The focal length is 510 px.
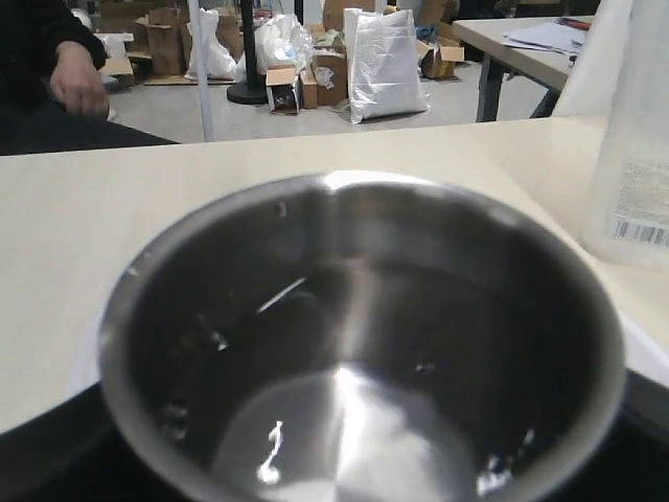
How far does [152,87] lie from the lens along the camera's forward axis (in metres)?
2.990

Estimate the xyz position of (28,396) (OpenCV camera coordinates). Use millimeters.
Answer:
(-136, 75, 233)

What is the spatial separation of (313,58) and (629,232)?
256.4 cm

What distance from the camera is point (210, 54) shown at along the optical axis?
295.2 centimetres

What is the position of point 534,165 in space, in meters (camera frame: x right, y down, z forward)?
(0.172, -0.055, 0.442)

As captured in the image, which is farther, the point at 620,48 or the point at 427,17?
the point at 427,17

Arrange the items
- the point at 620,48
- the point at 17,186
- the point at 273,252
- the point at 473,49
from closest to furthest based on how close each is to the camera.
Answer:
the point at 273,252
the point at 17,186
the point at 620,48
the point at 473,49

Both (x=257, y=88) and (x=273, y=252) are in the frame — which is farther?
(x=257, y=88)

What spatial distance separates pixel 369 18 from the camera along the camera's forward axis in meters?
2.447

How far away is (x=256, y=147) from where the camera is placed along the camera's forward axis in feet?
1.551

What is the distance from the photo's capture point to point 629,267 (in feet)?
1.042

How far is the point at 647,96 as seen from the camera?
271 millimetres

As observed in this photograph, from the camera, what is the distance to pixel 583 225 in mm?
336

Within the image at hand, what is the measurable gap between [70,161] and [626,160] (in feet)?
1.379

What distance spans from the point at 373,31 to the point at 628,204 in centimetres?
235.5

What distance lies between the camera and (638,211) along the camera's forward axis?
0.298 metres

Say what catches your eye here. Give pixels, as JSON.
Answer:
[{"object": "cup", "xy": [355, 346]}]

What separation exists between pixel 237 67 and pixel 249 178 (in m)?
2.767
